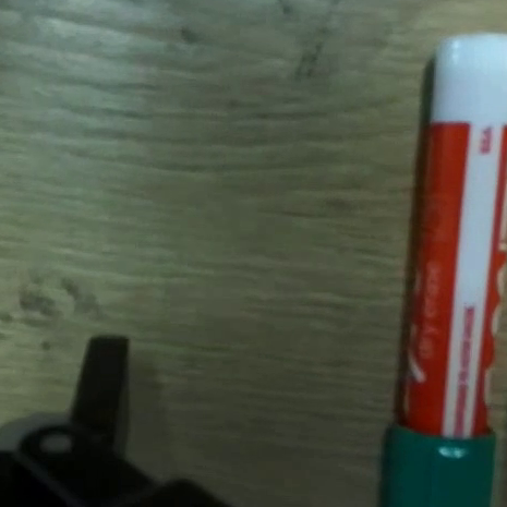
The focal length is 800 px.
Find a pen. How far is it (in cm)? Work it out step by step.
Location: (459, 264)
Endpoints: (407, 285), (502, 293)
Size in pixels = sqrt((502 - 407)^2 + (293 - 285)^2) = 95 px
True size: about 1.9 cm
Distance from the camera = focal length * true size / size in pixels = 800 * 1.9 / 95 = 16.0 cm
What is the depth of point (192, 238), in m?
0.173
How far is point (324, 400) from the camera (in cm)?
17.3
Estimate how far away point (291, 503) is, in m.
0.174
